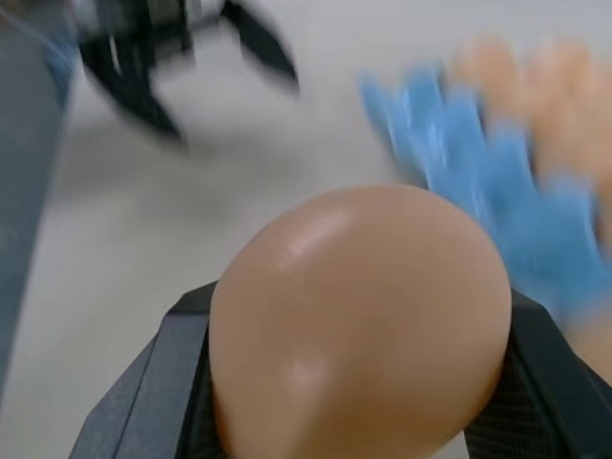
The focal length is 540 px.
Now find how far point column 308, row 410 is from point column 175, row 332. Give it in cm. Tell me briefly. Straight-line distance, point column 175, row 332 to point column 308, row 410: 2 cm.
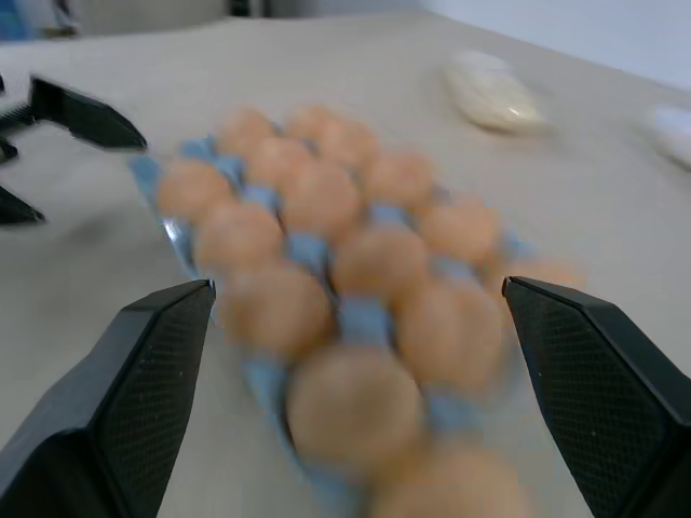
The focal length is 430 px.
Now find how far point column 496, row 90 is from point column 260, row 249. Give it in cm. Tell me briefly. Straight-line distance, point column 260, row 249 to point column 496, row 90: 33 cm.
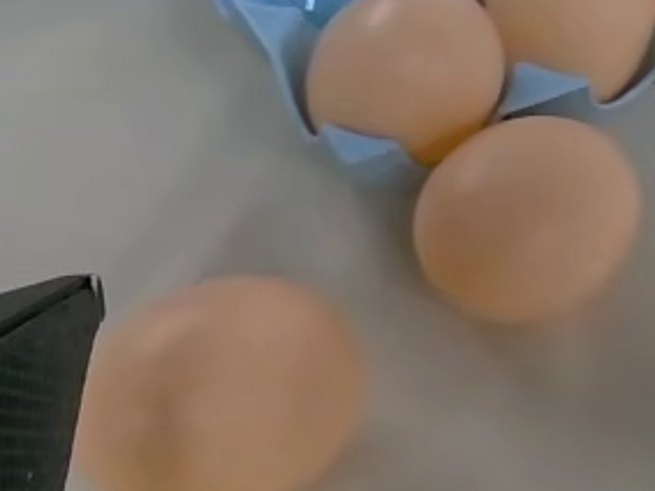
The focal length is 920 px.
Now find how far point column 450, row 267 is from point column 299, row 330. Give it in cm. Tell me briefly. Straight-line distance, point column 299, row 330 to point column 450, row 267: 4 cm.
